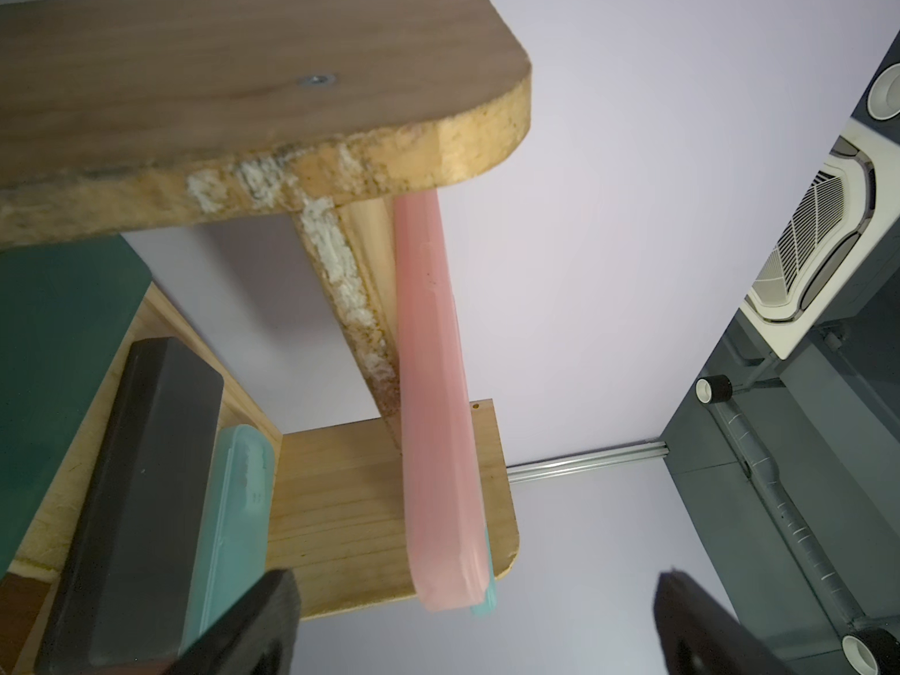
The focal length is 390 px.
By how much should the gripper move forward to bring its tips level with the pink case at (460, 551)?
1.4 cm.
